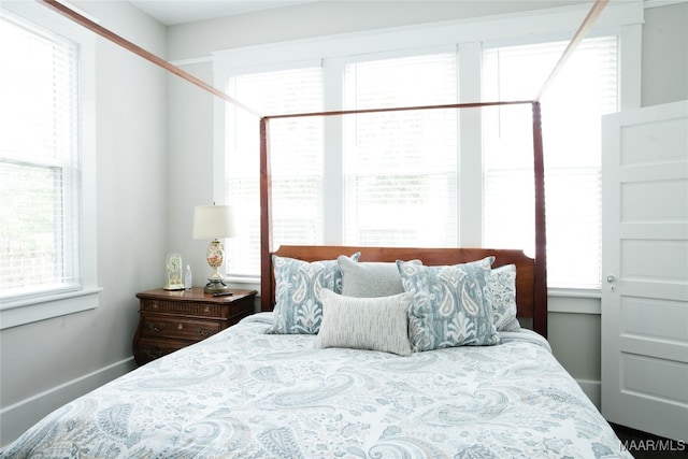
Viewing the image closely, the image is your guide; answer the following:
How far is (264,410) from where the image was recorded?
145cm

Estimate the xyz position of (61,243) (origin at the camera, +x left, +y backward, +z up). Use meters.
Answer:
(1.82, -2.75, -0.09)

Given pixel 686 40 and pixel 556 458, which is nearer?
pixel 556 458

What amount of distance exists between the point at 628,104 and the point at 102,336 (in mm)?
3861

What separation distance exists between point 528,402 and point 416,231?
5.52ft

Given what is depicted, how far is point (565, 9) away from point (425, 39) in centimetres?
91

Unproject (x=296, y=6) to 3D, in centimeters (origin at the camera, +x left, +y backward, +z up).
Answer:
(37, -331, 173)

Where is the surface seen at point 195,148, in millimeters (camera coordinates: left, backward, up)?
(1253, -3586, 678)

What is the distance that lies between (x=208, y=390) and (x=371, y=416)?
0.64m

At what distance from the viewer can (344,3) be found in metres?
3.19

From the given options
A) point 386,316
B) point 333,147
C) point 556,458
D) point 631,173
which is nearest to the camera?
point 556,458

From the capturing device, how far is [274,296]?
3.11 m

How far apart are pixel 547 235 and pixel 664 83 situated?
1155mm

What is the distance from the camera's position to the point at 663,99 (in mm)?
2639

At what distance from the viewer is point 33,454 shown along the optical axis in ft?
4.41

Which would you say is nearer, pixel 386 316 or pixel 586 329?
pixel 386 316

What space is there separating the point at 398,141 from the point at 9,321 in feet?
8.68

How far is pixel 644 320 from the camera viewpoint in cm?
255

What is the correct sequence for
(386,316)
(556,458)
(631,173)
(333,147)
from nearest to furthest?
(556,458) → (386,316) → (631,173) → (333,147)

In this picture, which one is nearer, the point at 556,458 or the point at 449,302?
the point at 556,458

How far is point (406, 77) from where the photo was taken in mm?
3076

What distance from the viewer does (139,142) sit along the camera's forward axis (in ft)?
11.0

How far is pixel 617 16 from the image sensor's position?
2684 mm
